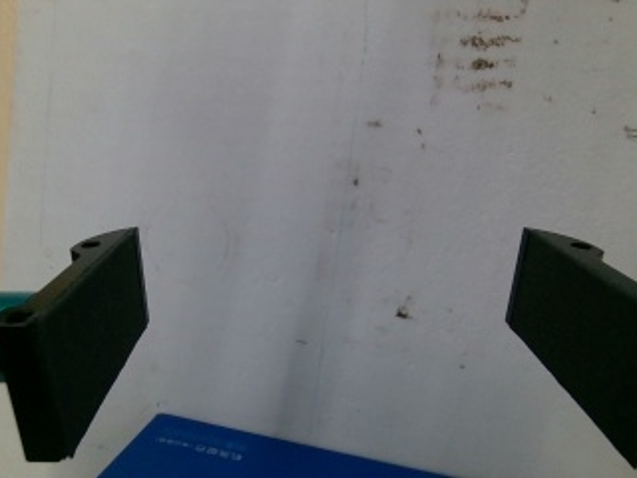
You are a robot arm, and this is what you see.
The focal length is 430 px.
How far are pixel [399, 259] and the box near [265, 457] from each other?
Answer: A straight line from pixel [399, 259] to the box near [265, 457] would be 13cm long.
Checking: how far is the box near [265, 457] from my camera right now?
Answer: Along the camera's viewing axis, the box near [265, 457] is 23cm out.
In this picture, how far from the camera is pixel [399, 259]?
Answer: Pixel [399, 259] appears at a camera distance of 24cm.
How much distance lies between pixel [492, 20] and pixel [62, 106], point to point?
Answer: Pixel [492, 20] and pixel [62, 106] sit about 24cm from each other.
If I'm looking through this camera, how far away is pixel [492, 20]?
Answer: The scene depth at pixel [492, 20] is 22cm.
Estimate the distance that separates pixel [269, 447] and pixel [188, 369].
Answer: Taking depth into account, pixel [269, 447] and pixel [188, 369] are 6cm apart.
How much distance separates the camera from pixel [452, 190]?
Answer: Along the camera's viewing axis, pixel [452, 190] is 23cm out.
